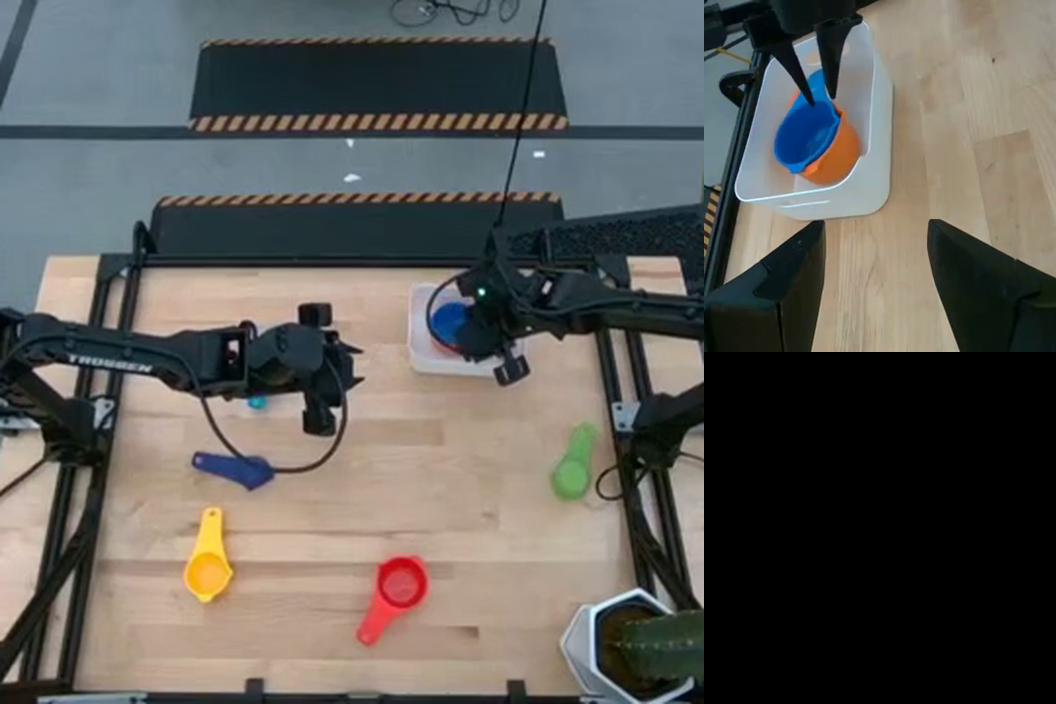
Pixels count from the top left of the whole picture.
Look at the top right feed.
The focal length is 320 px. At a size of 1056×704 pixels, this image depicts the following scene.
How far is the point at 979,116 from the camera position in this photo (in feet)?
1.036

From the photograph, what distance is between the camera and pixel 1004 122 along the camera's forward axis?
302 millimetres

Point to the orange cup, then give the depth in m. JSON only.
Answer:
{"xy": [841, 157], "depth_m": 0.316}

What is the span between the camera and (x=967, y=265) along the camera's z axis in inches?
3.10

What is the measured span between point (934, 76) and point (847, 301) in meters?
0.254

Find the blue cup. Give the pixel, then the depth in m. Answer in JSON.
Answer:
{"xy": [802, 138], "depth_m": 0.349}

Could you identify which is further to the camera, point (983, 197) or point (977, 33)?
point (977, 33)

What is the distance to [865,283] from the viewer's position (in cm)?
28.7

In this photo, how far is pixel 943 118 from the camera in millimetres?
331

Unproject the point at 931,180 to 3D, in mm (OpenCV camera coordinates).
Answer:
(48, 4, 307)

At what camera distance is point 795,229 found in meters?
0.349

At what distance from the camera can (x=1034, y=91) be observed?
0.303 m

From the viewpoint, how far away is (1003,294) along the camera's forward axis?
0.211 feet

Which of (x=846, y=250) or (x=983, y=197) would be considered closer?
(x=983, y=197)

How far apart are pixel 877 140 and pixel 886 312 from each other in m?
0.152

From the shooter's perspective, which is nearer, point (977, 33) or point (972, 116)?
point (972, 116)

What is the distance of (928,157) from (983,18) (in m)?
0.182

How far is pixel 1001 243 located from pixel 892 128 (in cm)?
16.4

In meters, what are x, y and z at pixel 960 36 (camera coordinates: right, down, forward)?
(0.091, -0.159, 0.371)
